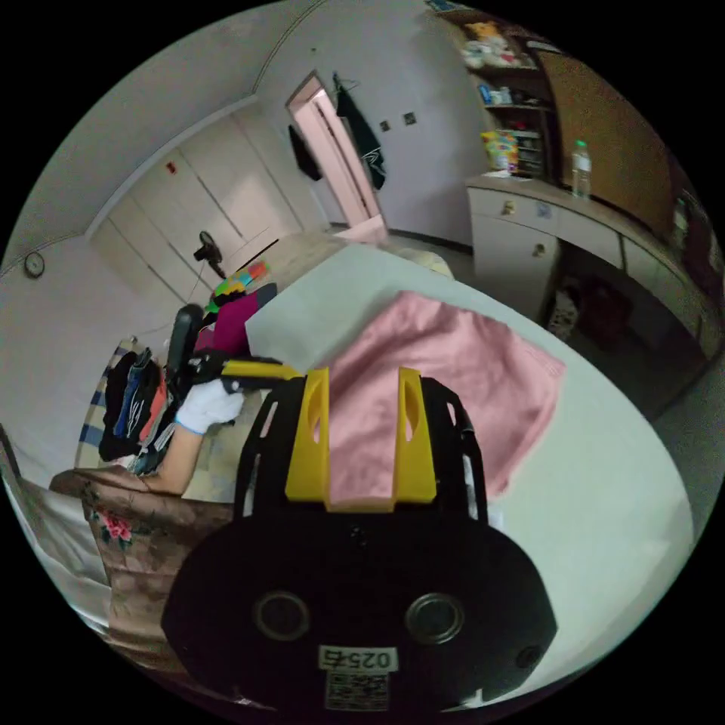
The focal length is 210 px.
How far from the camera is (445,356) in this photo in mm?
269

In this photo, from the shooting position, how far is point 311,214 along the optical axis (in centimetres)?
276.2

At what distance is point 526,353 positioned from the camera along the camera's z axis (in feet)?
0.743

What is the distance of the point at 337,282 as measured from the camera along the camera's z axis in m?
0.522

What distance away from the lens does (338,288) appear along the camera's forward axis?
1.655 ft

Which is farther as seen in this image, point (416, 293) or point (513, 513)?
point (416, 293)

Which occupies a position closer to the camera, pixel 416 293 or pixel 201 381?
pixel 201 381

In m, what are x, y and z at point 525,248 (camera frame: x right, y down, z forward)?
(0.751, -0.577, 0.719)

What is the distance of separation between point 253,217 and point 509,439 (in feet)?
11.812

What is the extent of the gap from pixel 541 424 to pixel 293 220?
3.682 metres

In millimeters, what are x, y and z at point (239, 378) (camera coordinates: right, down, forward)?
(-143, 8, 218)

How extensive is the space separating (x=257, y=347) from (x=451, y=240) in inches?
74.45

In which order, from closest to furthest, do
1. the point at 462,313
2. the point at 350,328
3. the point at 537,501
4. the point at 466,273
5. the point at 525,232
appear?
1. the point at 537,501
2. the point at 462,313
3. the point at 350,328
4. the point at 525,232
5. the point at 466,273

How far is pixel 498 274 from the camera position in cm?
96.9

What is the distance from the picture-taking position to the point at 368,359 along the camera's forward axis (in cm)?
31.9

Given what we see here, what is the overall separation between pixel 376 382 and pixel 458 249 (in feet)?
6.365

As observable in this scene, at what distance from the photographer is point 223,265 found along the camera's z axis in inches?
100.21

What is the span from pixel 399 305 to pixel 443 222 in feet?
5.865

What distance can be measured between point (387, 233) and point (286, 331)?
2371 mm

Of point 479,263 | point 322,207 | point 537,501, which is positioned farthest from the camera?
point 322,207

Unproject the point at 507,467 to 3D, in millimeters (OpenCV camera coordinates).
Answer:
(158, 105, 189)

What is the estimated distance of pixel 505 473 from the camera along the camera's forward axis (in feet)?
0.616

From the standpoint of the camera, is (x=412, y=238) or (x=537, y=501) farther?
(x=412, y=238)
